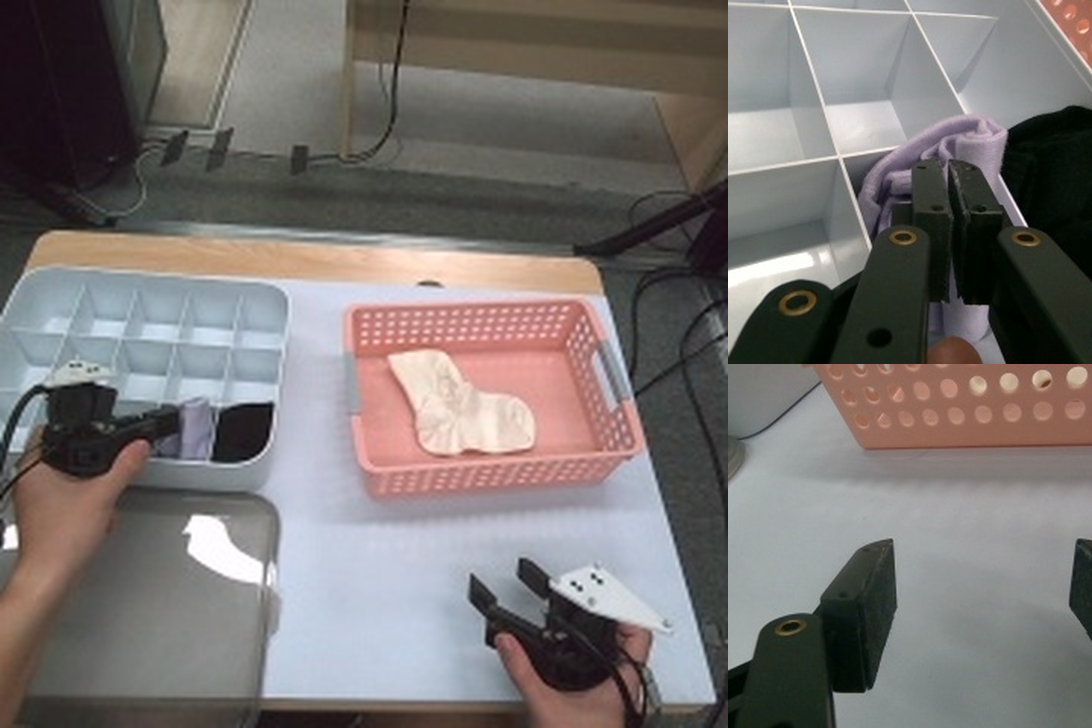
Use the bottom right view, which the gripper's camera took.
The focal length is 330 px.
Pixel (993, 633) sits 4.6 inches from the camera.
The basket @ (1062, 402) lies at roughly 5.7 inches from the camera.
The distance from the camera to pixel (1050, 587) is 4.7 inches.
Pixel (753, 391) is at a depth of 10.6 inches.
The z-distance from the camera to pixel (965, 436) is 7.1 inches.
